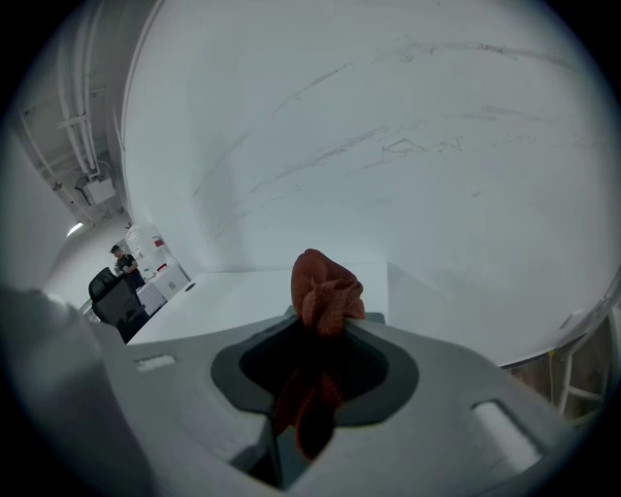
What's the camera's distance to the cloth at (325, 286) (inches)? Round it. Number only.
4
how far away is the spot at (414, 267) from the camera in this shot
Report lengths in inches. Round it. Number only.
9
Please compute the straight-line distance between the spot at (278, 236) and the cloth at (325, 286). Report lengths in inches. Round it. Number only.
10
